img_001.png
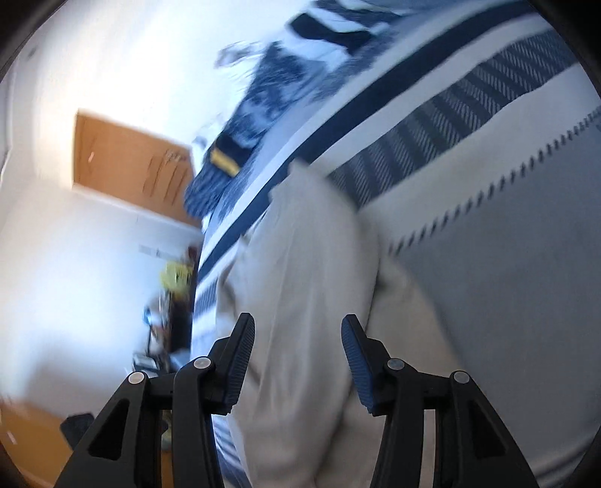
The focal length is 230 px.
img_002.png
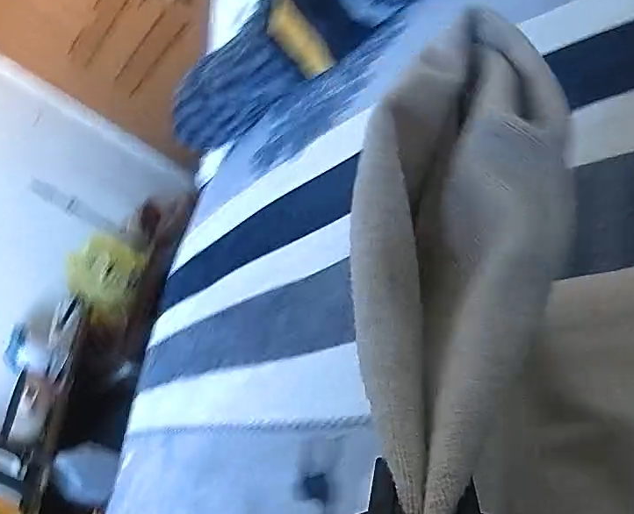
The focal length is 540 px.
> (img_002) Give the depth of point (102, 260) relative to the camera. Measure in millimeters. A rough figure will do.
1682
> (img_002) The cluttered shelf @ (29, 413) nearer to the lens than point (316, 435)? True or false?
false
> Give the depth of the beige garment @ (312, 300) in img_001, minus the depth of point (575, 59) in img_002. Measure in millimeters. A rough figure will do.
-138
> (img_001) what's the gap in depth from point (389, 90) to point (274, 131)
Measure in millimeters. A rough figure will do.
373
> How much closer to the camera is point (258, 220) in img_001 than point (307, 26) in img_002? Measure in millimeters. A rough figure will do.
351
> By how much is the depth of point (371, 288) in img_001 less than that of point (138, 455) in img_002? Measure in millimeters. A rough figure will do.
497
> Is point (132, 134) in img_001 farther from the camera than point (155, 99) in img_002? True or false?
false
